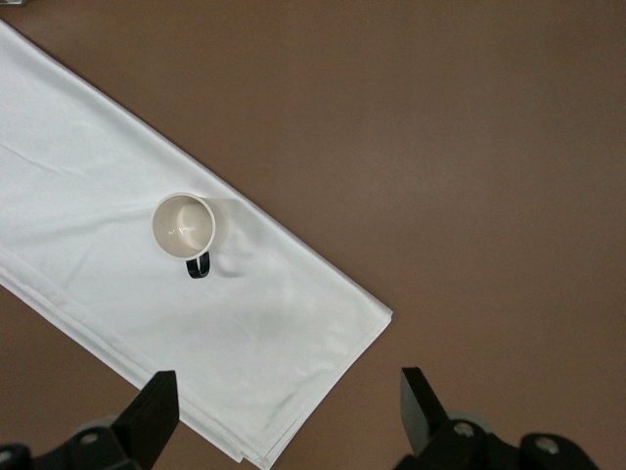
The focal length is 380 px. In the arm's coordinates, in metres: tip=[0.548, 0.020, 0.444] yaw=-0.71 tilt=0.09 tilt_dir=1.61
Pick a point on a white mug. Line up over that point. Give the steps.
White mug: at (184, 225)
Where the gripper would land: (320, 272)
Offset right in the image ≈ -0.173 m
Offset up in the image ≈ 0.061 m
Image right, in the arm's axes = (cos(yaw), sin(yaw)) = (cos(-0.71), sin(-0.71)) = (0.758, -0.652)
Image up, in the arm's axes = (-sin(yaw), cos(yaw)) = (0.652, 0.758)
Move = offset right × image right + offset up × image up = -0.173 × (0.758, -0.652) + 0.061 × (0.652, 0.758) = (-0.091, 0.159) m
Target = tip + move = (0.548, 0.020) + (-0.091, 0.159) = (0.457, 0.179) m
Distance to move = √((-0.091)² + 0.159²) = 0.183 m
Lined up to begin with (within 0.02 m)? 0.183 ≥ 0.02, so no
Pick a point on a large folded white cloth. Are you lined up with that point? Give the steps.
Large folded white cloth: at (98, 283)
Where the gripper would land: (320, 272)
Offset right in the image ≈ -0.299 m
Offset up in the image ≈ -0.016 m
Image right, in the arm's axes = (cos(yaw), sin(yaw)) = (cos(-0.71), sin(-0.71)) = (0.758, -0.652)
Image up, in the arm's axes = (-sin(yaw), cos(yaw)) = (0.652, 0.758)
Move = offset right × image right + offset up × image up = -0.299 × (0.758, -0.652) + (-0.016) × (0.652, 0.758) = (-0.237, 0.183) m
Target = tip + move = (0.548, 0.020) + (-0.237, 0.183) = (0.311, 0.203) m
Distance to move = √((-0.237)² + 0.183²) = 0.299 m
Lined up (within 0.02 m)? 0.299 ≥ 0.02, so no
